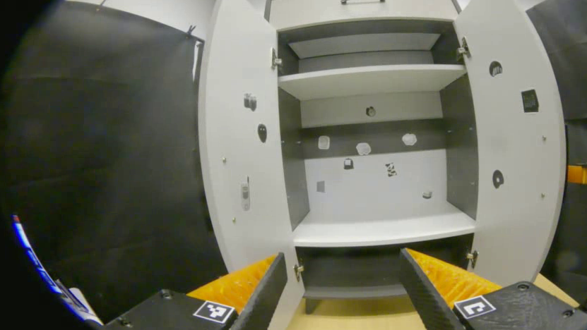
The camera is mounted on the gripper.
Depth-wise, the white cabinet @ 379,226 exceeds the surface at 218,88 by 26.2cm.
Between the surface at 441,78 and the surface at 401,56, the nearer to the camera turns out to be the surface at 441,78.
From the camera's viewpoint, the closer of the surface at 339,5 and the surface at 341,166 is the surface at 339,5.
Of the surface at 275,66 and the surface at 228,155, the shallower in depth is the surface at 228,155.
